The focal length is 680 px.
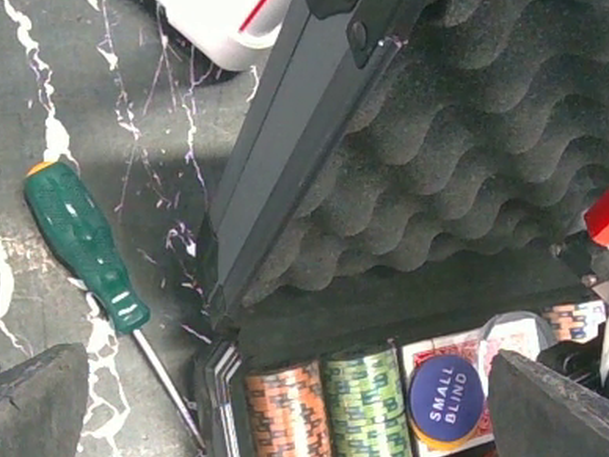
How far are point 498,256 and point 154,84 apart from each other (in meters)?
0.20

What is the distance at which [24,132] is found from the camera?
13.00 inches

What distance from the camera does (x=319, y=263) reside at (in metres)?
0.29

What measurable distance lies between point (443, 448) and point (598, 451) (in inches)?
11.36

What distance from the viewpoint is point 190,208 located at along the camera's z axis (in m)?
0.36

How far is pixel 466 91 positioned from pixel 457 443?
23.0 centimetres

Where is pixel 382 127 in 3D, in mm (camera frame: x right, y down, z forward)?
(23, -30, 208)

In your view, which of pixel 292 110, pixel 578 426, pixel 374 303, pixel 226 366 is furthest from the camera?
pixel 374 303

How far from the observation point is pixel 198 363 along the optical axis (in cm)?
32.5

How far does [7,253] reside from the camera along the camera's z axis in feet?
1.05

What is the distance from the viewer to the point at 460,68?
18.6 centimetres

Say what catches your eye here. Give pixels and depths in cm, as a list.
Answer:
- green-handled screwdriver (87, 245): 31.2 cm

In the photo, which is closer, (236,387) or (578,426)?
(578,426)

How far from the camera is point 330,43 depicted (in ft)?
0.54

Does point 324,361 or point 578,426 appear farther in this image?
point 324,361

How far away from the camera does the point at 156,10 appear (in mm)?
366

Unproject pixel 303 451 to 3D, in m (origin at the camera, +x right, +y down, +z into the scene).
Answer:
(0.000, 0.106, 0.314)

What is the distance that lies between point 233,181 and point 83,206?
4.03 inches
